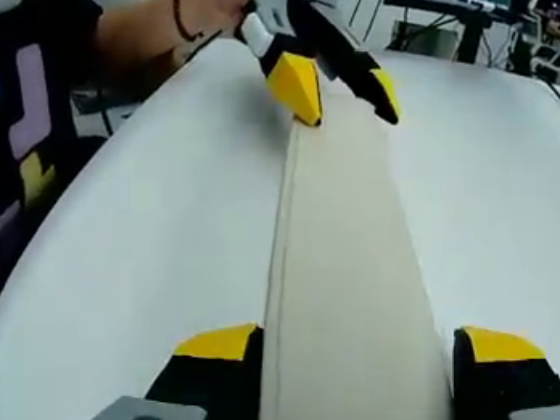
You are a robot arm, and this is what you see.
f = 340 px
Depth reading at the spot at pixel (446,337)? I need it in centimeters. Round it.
13 cm.
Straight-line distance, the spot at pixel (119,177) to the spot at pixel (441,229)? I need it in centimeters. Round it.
21 cm.
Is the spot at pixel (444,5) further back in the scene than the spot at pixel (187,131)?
Yes.
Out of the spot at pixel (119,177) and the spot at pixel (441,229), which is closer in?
The spot at pixel (441,229).
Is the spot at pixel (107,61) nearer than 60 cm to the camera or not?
Yes.
